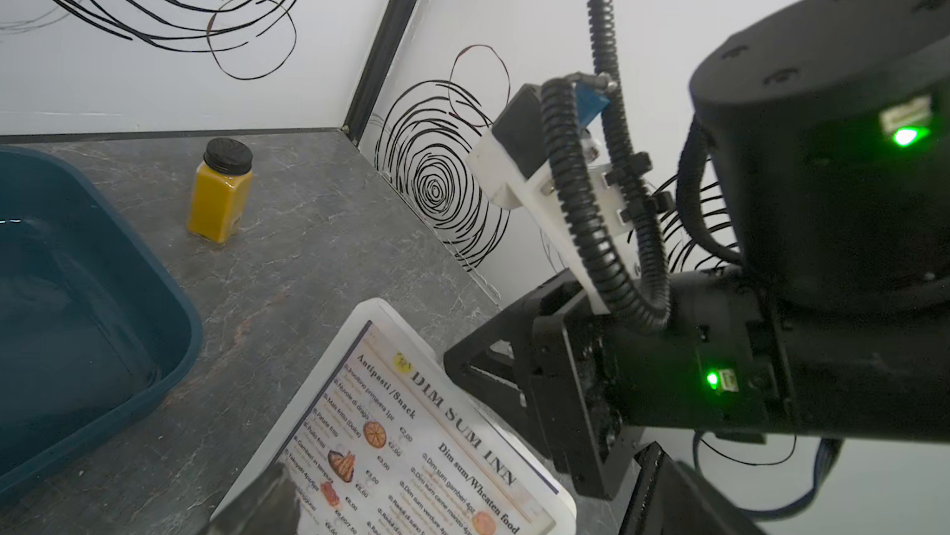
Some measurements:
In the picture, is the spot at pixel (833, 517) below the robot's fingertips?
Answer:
Yes.
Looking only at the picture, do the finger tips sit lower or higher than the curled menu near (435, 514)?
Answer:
The finger tips are higher in the picture.
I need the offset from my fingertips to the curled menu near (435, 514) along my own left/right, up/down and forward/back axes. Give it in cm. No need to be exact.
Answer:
My fingers reach the curled menu near (435, 514) once I move 2 cm left, 15 cm down and 8 cm forward.
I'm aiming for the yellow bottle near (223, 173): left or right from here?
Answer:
To grasp the yellow bottle near (223, 173), the jaws have to slide left.
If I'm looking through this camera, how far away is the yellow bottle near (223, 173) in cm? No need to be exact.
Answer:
The yellow bottle near (223, 173) is at a depth of 42 cm.
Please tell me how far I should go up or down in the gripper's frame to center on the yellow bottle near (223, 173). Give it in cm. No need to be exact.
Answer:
The gripper's vertical error to the yellow bottle near (223, 173), expressed in its own frame, is 5 cm down.
